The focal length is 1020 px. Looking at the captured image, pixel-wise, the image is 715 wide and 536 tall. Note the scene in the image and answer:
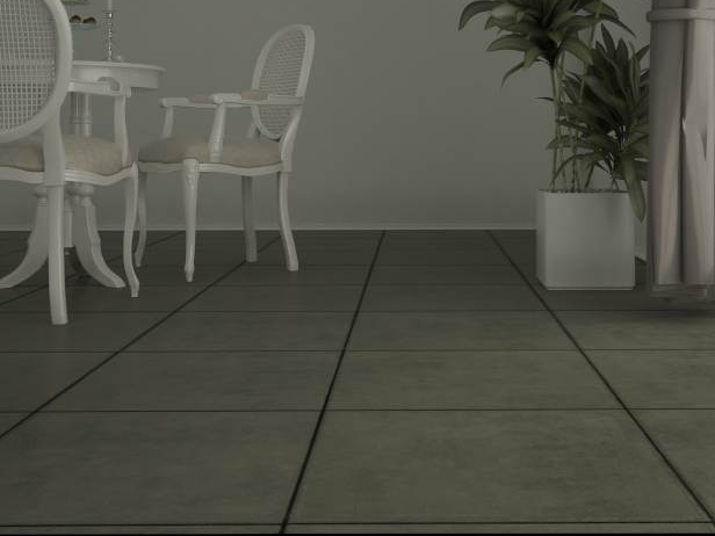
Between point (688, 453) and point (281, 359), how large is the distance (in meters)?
1.13

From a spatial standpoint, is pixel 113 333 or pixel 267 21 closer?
pixel 113 333

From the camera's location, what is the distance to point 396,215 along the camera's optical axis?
6.27 meters

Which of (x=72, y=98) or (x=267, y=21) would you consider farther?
(x=267, y=21)

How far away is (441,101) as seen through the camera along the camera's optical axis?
617cm

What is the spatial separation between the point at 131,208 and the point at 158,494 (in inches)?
81.5

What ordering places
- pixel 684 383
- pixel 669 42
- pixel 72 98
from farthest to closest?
pixel 72 98 → pixel 669 42 → pixel 684 383

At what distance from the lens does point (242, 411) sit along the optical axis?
216cm

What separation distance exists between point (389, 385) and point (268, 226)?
404 centimetres

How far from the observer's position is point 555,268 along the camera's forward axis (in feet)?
12.2

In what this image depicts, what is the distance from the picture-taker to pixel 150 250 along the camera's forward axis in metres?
5.23

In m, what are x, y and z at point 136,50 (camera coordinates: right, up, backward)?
(-1.35, 1.32, -6.23)

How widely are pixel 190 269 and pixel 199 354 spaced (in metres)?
1.36

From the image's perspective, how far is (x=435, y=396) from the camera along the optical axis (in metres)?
2.25

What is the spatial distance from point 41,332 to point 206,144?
124cm

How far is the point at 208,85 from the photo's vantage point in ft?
20.5

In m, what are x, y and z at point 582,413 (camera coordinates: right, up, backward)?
(0.45, -0.29, -2.09)

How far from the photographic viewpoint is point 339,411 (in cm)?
214

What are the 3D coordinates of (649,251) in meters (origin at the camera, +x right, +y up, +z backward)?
(0.88, 0.05, -3.06)

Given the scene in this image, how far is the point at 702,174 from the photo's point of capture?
3.00 metres

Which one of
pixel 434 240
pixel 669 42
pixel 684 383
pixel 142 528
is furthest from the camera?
pixel 434 240

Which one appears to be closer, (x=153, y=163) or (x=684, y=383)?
(x=684, y=383)

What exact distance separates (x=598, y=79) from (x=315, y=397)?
1.92 meters
